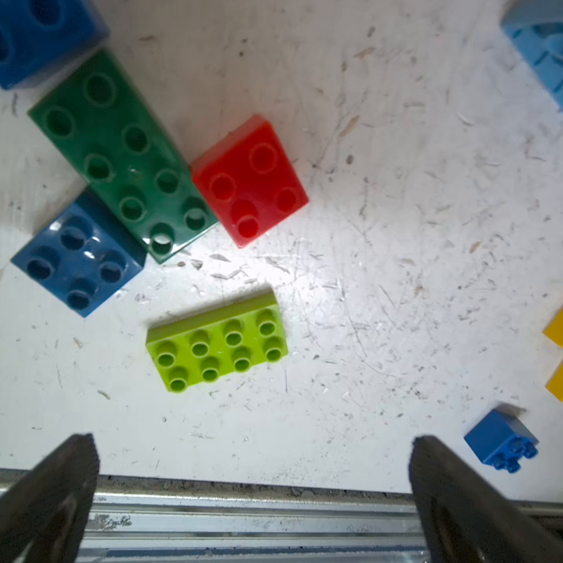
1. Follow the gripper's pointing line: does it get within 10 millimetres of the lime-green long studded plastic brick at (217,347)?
No
